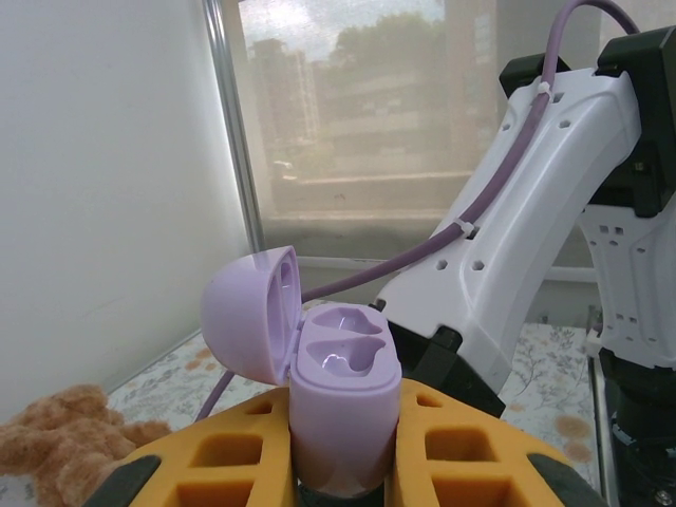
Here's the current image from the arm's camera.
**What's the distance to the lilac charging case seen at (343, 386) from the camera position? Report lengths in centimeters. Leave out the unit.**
6.8

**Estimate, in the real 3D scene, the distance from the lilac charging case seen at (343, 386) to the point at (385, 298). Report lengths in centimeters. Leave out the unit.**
15.4

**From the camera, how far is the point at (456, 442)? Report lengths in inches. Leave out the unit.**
2.8

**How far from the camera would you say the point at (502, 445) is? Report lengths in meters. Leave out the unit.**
0.066

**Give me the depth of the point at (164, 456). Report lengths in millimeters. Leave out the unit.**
64

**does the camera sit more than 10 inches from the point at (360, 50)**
yes

